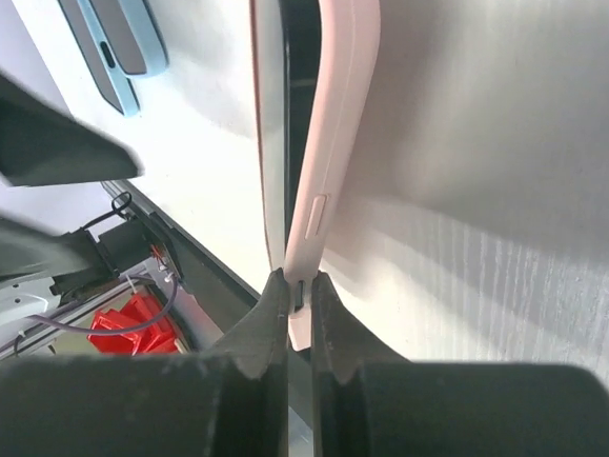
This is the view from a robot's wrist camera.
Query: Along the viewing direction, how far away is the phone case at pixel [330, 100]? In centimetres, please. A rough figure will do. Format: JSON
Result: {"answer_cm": 8}
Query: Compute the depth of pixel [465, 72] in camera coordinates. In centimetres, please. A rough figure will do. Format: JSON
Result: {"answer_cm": 10}
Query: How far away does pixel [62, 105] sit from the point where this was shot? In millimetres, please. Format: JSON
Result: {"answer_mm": 750}
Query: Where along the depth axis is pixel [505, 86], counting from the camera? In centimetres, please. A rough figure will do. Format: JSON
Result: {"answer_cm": 9}
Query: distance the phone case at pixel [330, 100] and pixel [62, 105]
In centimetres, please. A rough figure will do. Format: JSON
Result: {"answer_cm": 83}
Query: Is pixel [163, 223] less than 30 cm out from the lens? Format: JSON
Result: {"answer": false}
